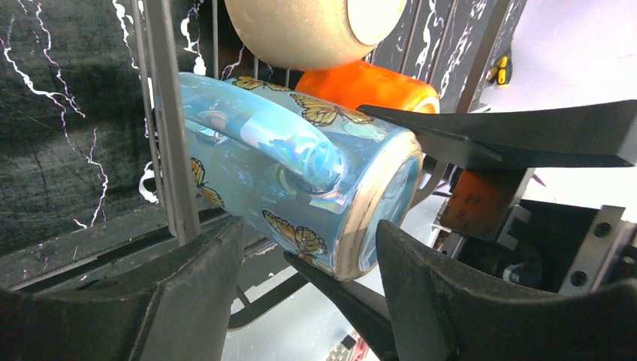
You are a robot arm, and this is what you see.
With the blue butterfly mug located at [306, 167] and the tan bowl located at [301, 34] compared, the object at the smaller distance from the fingertips is the blue butterfly mug.
In image coordinates, the gripper lies on the following side of the orange mug located at [357, 84]: left.
For the orange mug located at [357, 84] versus the blue butterfly mug located at [306, 167] in the camera frame, the vertical direction is up.
toward the blue butterfly mug located at [306, 167], the camera-relative depth direction for the orange mug located at [357, 84]: closer
